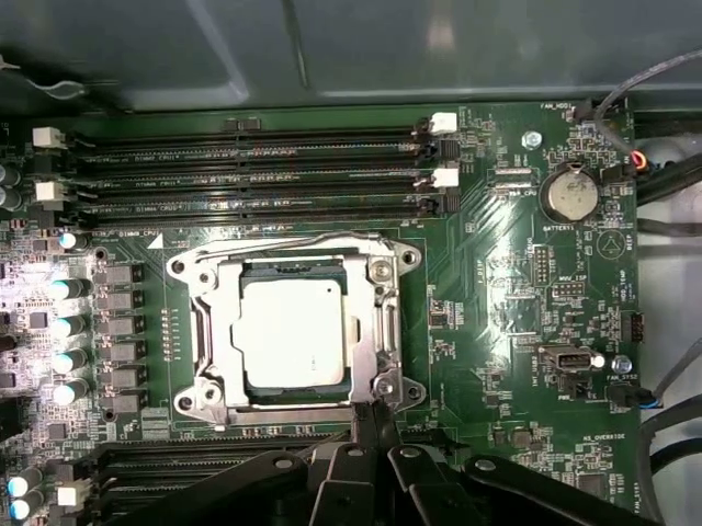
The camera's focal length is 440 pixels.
For this image, determine the depth of the green motherboard at pixel (505, 318). No need to be exact.
=> 7 inches
At what distance from the camera does point (203, 297) appear? No need to be exact.
=> 7 inches
What is the distance between the green motherboard at pixel (505, 318) and the cpu cover at pixel (217, 330), measured point to point? No need to be exact.
=> 5 inches
Looking at this photo, is point (562, 408) farther from the camera than point (94, 18)? Answer yes or no.
=> Yes
Taking depth into account, what's the distance between point (233, 179) and point (396, 347)? No need to be exact.
=> 4 inches
The cpu cover at pixel (217, 330) and point (218, 26): which is further from the camera?
=> The cpu cover at pixel (217, 330)
